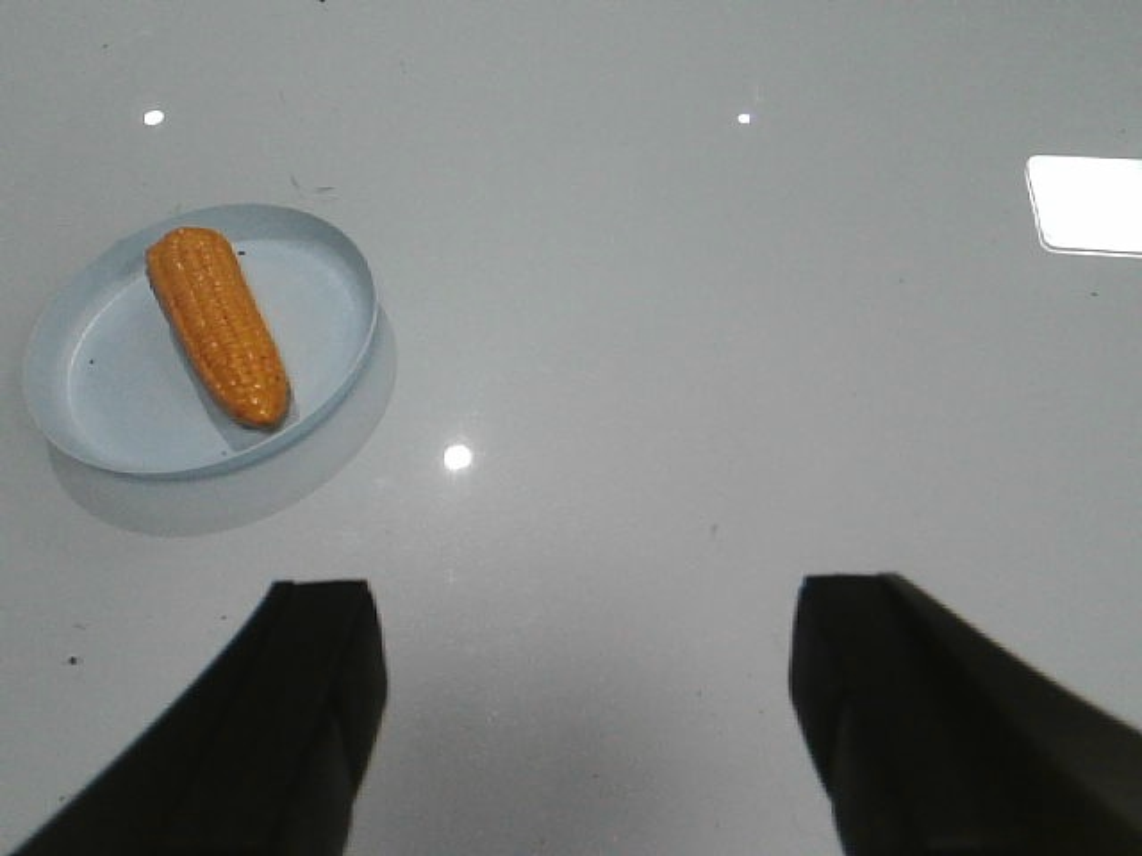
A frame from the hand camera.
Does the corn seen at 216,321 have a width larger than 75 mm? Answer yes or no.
No
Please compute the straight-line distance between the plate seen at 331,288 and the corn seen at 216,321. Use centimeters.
7.9 cm
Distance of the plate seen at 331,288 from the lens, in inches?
19.8 in
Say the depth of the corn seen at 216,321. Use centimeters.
43.9 cm
